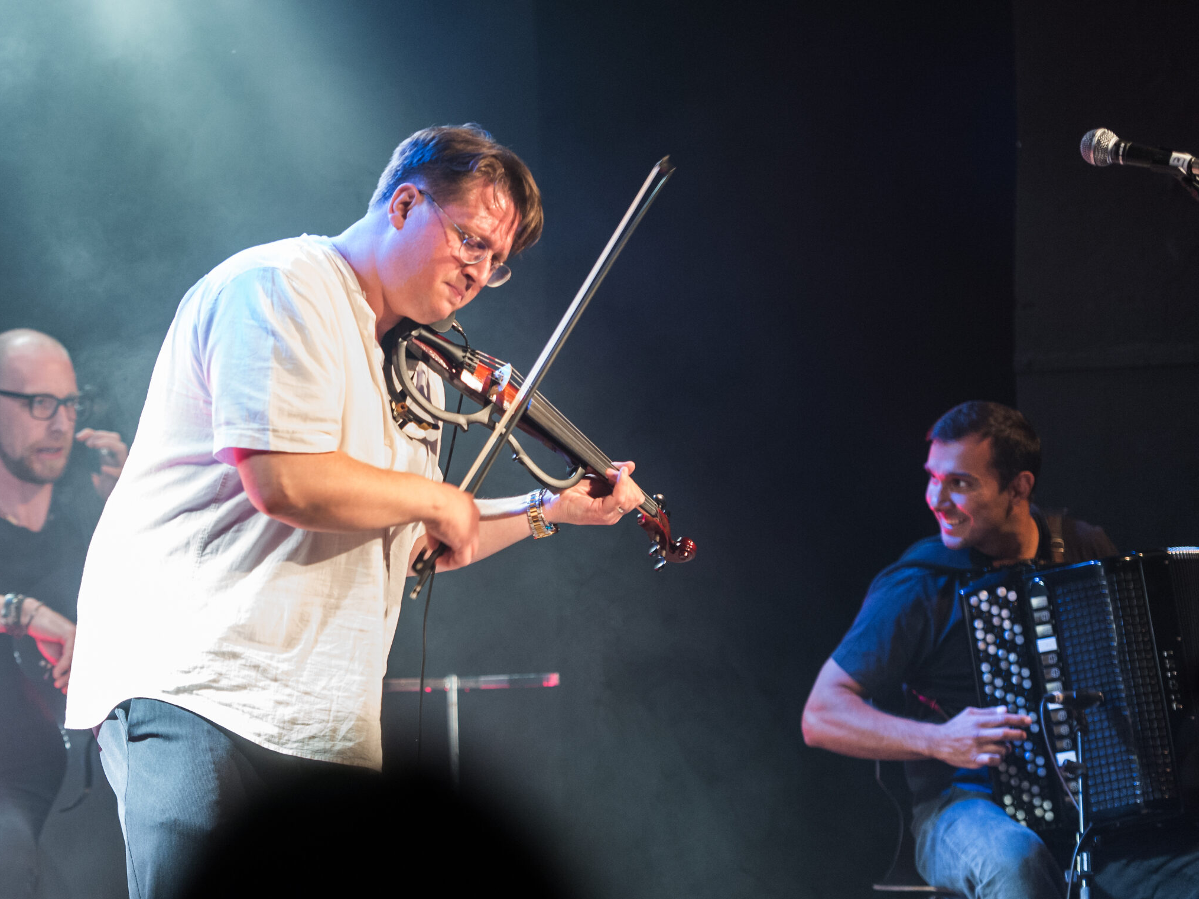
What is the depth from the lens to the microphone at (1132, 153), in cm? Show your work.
Opposite edges: (1080, 145), (1198, 158)
True size across the view ≈ 16.3 cm
Size in the image = √((1198 − 1080)² + (158 − 145)²) = 119 px
Focal length ≈ 5030 px
Distance = focal length × true size / size in the image = 5030 × 16.3 / 119 = 689.0 cm
